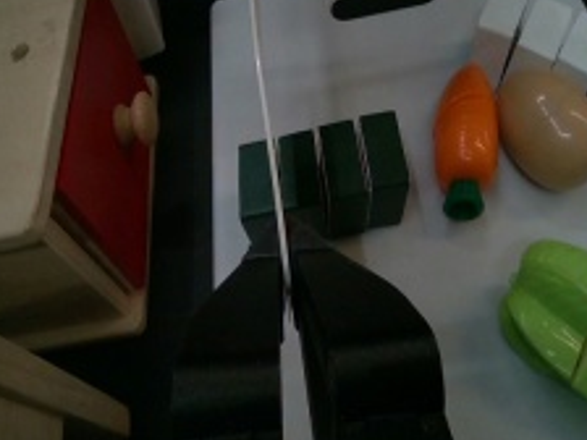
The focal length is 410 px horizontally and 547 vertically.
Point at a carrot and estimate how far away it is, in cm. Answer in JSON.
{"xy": [465, 127], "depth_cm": 21.0}
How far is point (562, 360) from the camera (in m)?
0.164
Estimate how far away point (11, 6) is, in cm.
19.4
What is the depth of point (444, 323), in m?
0.205
